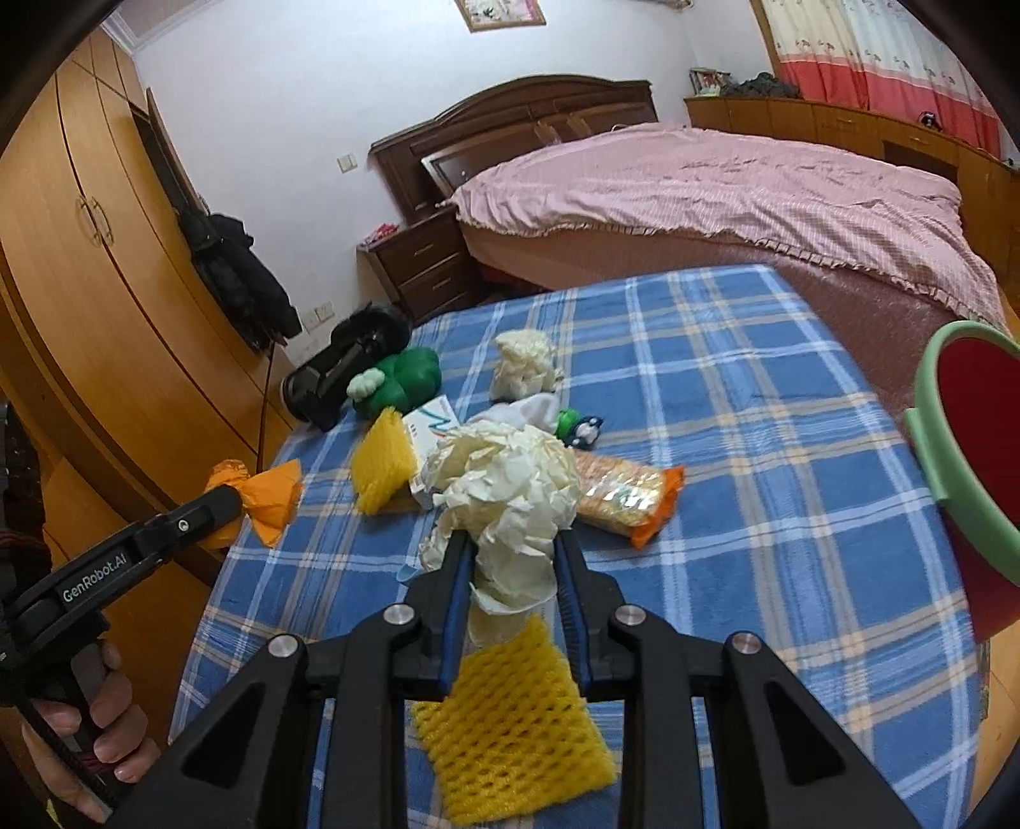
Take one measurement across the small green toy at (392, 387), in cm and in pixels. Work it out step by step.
Physical span ≈ 9.0 cm
Edges: (354, 406), (439, 364)
Span in pixels = √((439 - 354)² + (406 - 364)²) = 95 px
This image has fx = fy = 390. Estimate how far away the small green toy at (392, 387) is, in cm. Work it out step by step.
Depth = focal length · physical span / span in pixels = 390 · 9.0 / 95 = 36.9 cm
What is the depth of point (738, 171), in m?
0.865
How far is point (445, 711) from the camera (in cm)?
14.6
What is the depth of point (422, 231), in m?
1.540
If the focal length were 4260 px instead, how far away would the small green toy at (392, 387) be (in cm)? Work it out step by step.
Depth = focal length · physical span / span in pixels = 4260 · 9.0 / 95 = 403.6 cm
